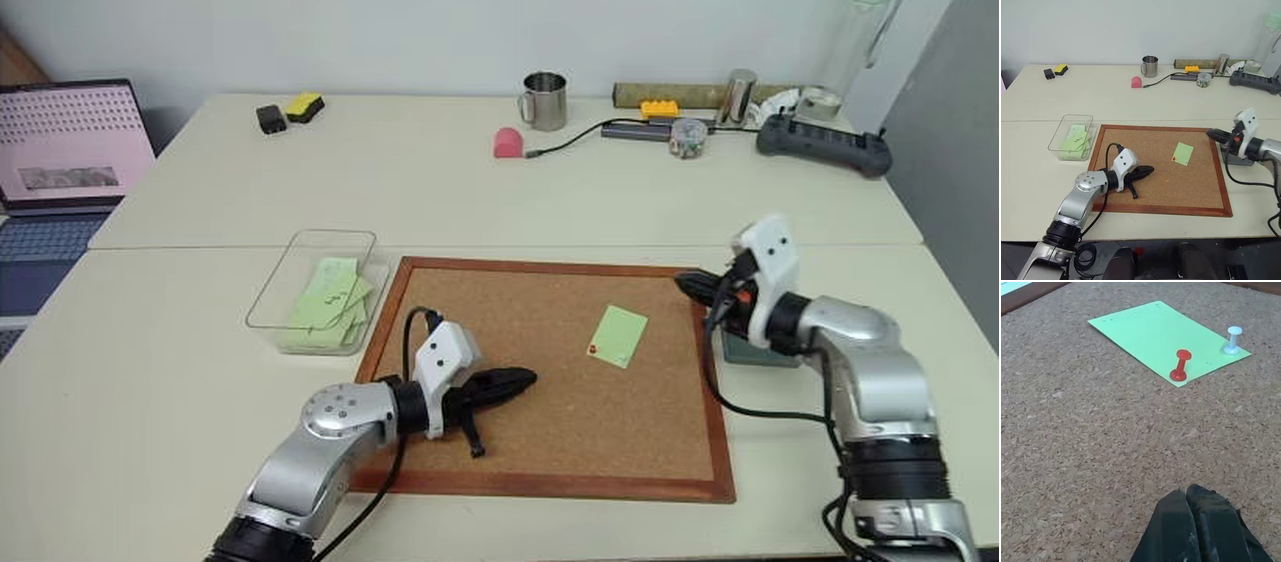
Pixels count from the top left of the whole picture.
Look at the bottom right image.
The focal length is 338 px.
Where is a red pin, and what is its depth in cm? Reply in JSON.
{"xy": [1180, 366], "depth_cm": 15.0}
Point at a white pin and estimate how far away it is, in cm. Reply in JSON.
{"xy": [1234, 341], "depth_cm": 16.4}
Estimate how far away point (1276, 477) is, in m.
0.116
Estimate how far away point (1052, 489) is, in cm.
11.0
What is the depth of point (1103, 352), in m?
0.167
